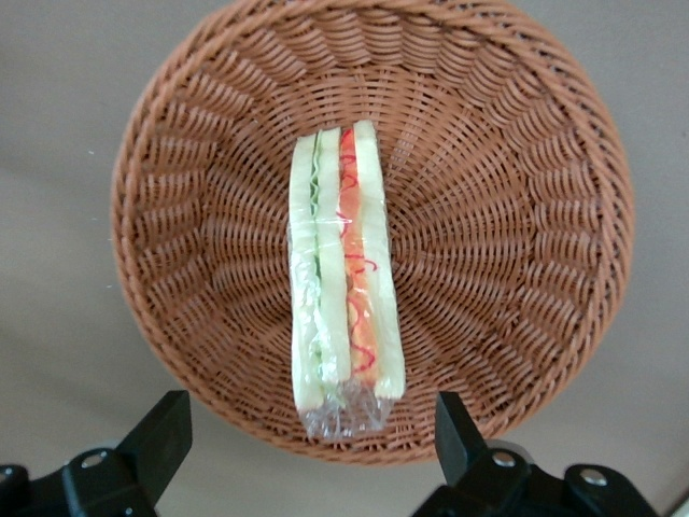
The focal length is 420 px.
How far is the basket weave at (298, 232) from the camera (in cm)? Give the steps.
Physical span ≈ 28.8 cm
Opposite edges: (113, 232), (631, 232)
Span in the image = 631 − 113 = 518 px
Distance from the camera = focal length × physical span ÷ span in the image = 420 × 28.8 ÷ 518 = 23.4 cm
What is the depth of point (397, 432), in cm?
29.4
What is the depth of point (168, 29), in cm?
25.5
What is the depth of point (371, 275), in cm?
19.7
